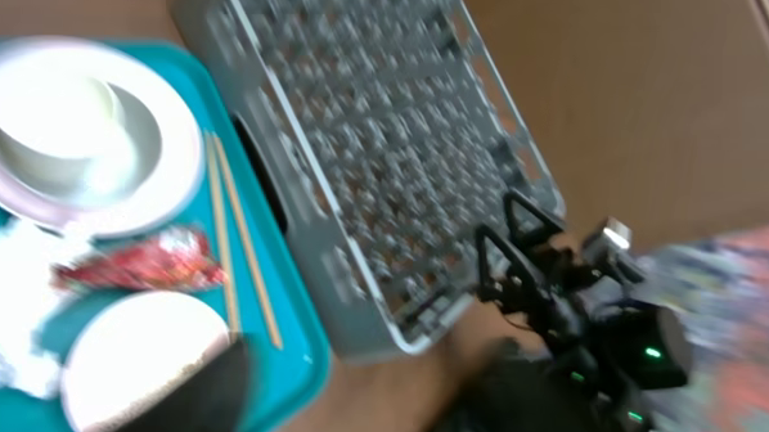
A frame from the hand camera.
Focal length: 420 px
Operator: How far and in which direction is the white cup from the gripper's fingertips? Give it as x, y, z in inches using camera axes x right, y down, z forward.
Robot: (-9.0, -4.1, 7.9)
